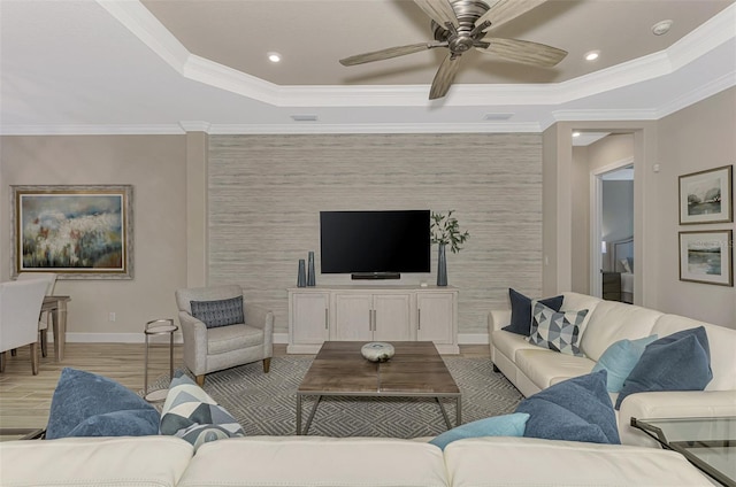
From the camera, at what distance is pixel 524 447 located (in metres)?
0.78

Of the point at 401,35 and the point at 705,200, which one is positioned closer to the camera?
the point at 401,35

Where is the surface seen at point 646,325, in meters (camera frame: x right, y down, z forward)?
(1.83, 0.54, 2.43)

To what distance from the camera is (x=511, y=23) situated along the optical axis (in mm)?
2836

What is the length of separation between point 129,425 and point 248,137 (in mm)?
4394

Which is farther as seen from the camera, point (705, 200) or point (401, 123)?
point (401, 123)

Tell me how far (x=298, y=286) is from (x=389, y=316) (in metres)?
1.17

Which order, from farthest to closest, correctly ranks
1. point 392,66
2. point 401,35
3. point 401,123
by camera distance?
1. point 401,123
2. point 392,66
3. point 401,35

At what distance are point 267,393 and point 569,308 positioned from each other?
2.74 m

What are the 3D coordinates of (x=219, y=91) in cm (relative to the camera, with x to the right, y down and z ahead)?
(-148, -151, 367)

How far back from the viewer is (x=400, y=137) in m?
4.82

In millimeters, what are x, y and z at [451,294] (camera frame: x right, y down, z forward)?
(984, 604, 4371)

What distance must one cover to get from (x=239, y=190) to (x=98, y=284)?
2.22 meters

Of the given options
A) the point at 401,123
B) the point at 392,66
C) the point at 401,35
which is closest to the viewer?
the point at 401,35

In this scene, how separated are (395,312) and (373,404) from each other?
152cm

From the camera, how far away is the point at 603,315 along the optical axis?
2844 mm

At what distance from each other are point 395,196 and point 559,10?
2.63 metres

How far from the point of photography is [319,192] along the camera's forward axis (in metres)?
4.86

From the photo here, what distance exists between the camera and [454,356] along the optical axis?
428cm

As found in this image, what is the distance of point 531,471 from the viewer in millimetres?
715

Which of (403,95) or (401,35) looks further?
(403,95)

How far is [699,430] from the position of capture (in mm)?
1528

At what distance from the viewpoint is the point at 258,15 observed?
2725 mm
